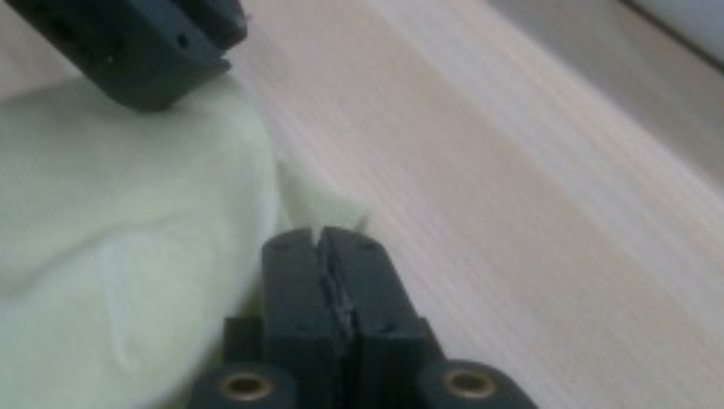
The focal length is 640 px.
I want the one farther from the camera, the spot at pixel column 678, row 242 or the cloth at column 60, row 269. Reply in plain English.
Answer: Comparing the spot at pixel column 678, row 242 with the cloth at column 60, row 269, the object at greater depth is the spot at pixel column 678, row 242.
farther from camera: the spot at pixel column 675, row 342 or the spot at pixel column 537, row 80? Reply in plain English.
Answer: Between the spot at pixel column 537, row 80 and the spot at pixel column 675, row 342, the one that lies farther from the camera is the spot at pixel column 537, row 80.
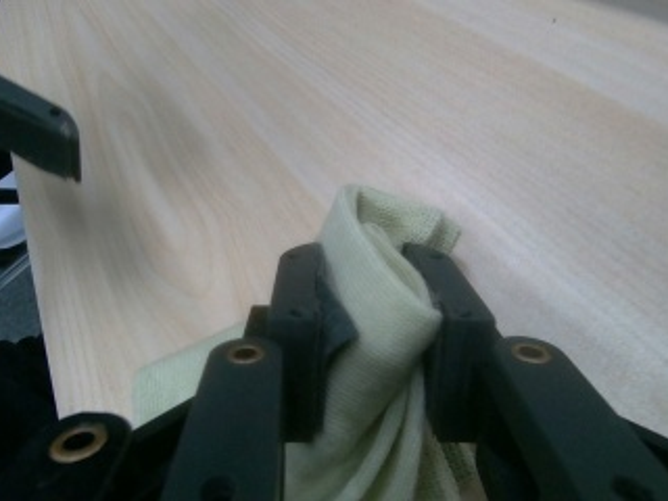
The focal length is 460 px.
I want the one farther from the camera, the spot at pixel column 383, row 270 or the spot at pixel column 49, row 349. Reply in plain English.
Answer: Comparing the spot at pixel column 383, row 270 with the spot at pixel column 49, row 349, the object at greater depth is the spot at pixel column 49, row 349.
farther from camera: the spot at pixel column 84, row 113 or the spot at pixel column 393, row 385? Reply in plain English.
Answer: Between the spot at pixel column 393, row 385 and the spot at pixel column 84, row 113, the one that lies farther from the camera is the spot at pixel column 84, row 113.
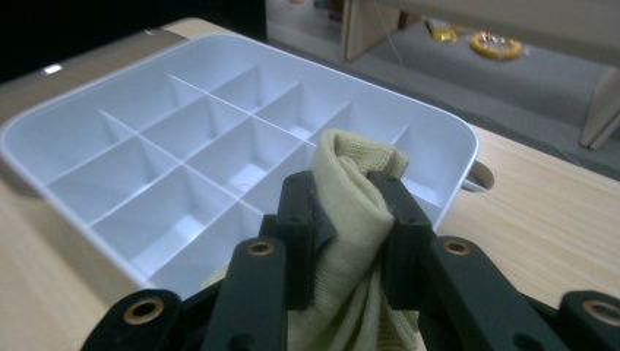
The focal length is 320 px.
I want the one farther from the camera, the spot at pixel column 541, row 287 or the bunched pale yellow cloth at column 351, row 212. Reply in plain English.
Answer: Comparing the spot at pixel column 541, row 287 with the bunched pale yellow cloth at column 351, row 212, the object at greater depth is the spot at pixel column 541, row 287.
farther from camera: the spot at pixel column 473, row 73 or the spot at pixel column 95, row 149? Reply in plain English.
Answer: Between the spot at pixel column 95, row 149 and the spot at pixel column 473, row 73, the one that lies farther from the camera is the spot at pixel column 473, row 73.
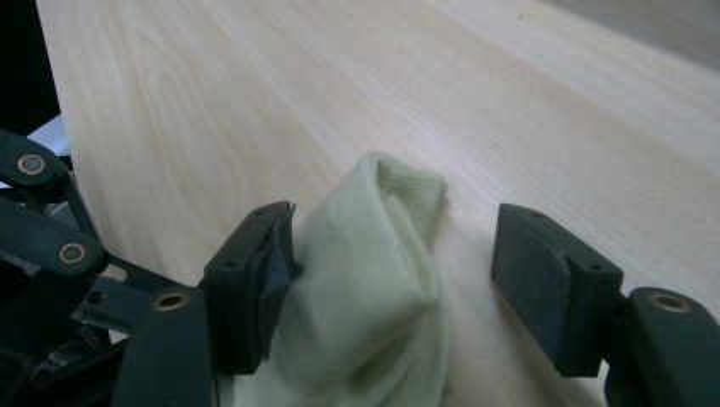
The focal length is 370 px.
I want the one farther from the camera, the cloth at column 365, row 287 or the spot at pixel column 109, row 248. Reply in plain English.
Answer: Comparing the cloth at column 365, row 287 with the spot at pixel column 109, row 248, the object at greater depth is the spot at pixel column 109, row 248.
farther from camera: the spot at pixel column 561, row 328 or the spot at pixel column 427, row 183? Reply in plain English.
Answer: Between the spot at pixel column 427, row 183 and the spot at pixel column 561, row 328, the one that lies farther from the camera is the spot at pixel column 427, row 183.
